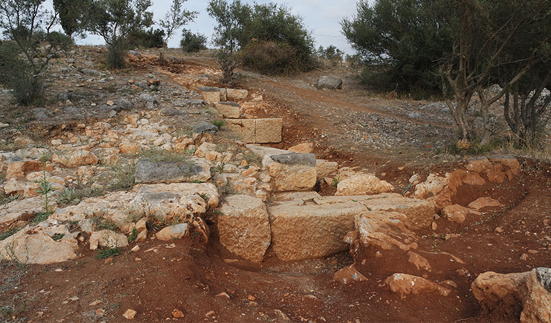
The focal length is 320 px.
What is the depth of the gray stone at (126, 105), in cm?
683.2
